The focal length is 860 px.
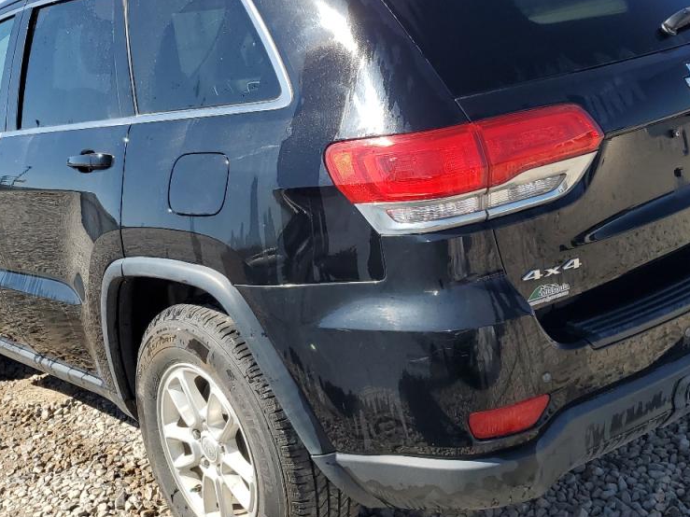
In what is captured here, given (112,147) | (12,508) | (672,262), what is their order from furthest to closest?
(12,508)
(112,147)
(672,262)

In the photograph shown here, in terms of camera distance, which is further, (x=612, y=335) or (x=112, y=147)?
(x=112, y=147)

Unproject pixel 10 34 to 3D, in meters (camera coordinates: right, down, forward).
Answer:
(-1.31, -0.88, 3.33)

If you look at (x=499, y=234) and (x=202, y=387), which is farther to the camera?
(x=202, y=387)

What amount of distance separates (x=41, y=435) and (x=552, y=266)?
8.99ft

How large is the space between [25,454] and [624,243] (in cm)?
273

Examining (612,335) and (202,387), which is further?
(202,387)

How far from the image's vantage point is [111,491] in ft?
10.5

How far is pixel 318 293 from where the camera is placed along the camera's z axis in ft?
6.50

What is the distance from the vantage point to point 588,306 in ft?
6.66

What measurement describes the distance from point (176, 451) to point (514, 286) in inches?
49.7

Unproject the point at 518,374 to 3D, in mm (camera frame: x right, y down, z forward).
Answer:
(375, 249, 1873)

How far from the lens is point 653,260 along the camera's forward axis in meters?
2.12

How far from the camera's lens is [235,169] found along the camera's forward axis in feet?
6.95

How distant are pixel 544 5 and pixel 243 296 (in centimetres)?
105

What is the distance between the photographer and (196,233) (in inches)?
87.3

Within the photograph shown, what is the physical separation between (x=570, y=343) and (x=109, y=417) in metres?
2.53

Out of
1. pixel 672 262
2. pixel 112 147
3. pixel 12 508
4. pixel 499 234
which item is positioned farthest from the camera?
pixel 12 508

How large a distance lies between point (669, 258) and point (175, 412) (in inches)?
57.7

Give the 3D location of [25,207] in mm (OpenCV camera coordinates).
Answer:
(-1125, -181, 3027)

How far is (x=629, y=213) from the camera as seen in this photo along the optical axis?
2.03 meters

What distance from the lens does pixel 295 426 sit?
2122 millimetres

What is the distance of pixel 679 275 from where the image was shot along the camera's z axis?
2192 millimetres
